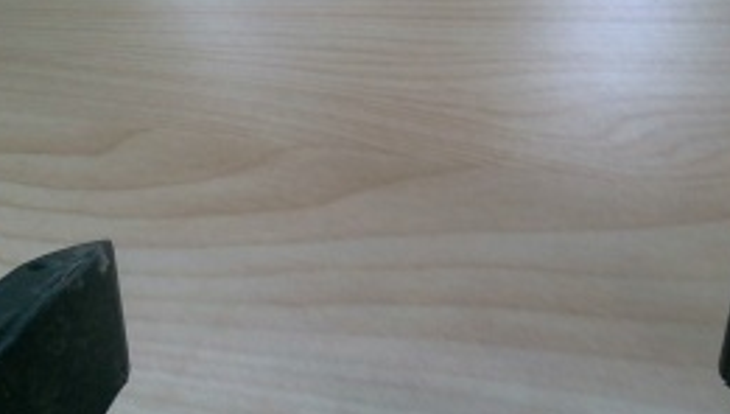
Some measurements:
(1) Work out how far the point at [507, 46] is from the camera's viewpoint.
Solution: 20.3 centimetres
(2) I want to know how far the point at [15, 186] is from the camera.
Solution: 19.8 centimetres
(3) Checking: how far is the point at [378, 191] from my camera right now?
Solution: 17.3 centimetres
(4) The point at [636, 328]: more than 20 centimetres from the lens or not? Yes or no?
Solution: no
